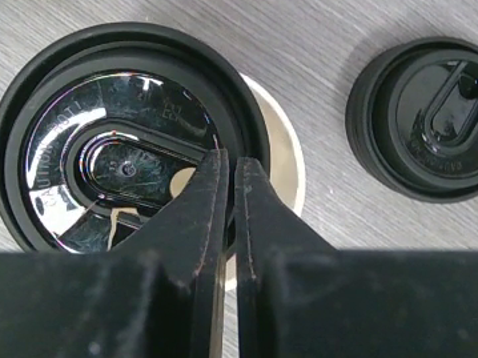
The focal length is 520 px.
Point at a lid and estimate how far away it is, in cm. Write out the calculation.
Pixel: (434, 111)
Opposite edges: (435, 40), (435, 200)
Apparent span = 200 - 40 = 160 px
Actual span: about 8.4 cm
Depth = focal length * actual span / apparent span = 520 * 8.4 / 160 = 27.3 cm
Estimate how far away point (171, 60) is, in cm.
15.5
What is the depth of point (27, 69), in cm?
15.6
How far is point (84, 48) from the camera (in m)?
0.16
